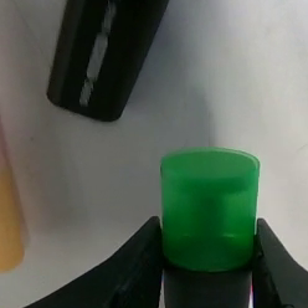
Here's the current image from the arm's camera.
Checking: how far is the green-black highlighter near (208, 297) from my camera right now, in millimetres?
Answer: 138 mm
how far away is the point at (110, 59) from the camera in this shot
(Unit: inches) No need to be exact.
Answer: 6 in
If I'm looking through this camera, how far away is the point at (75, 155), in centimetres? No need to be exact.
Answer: 18 cm
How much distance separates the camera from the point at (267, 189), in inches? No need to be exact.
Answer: 7 in
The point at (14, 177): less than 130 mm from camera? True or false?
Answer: false
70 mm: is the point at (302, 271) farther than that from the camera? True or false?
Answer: true
